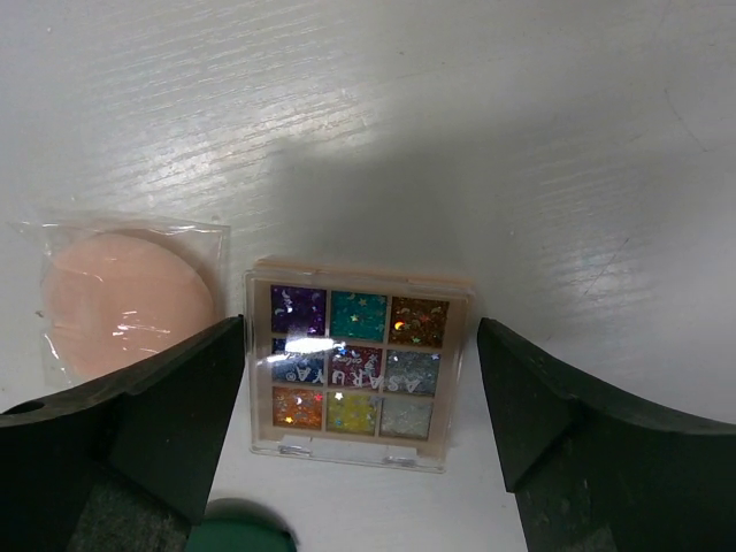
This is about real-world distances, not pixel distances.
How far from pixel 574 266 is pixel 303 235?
0.276ft

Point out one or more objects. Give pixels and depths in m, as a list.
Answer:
- square multicolour palette (354, 363): 0.151 m
- dark-green disc (235, 535): 0.178 m

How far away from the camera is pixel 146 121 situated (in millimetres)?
130

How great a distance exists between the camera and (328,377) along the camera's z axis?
6.03 inches

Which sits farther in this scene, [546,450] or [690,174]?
[690,174]

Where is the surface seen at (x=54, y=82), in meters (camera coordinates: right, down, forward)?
(-0.092, -0.054, 0.127)

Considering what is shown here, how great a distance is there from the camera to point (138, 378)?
0.306 ft

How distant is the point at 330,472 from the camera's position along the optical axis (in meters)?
0.173

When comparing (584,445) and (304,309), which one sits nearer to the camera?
(584,445)

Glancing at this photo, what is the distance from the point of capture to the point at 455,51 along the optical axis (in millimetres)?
119

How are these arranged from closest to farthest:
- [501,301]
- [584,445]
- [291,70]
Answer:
[584,445]
[291,70]
[501,301]

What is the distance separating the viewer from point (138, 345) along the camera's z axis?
147mm

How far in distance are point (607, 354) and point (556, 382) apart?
7.1 cm

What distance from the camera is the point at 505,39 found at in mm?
117

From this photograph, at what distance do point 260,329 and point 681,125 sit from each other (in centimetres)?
13.8

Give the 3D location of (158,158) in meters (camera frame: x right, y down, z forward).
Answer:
(-0.066, -0.034, 0.133)

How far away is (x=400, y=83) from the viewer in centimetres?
12.2

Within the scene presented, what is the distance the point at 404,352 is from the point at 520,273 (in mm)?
45
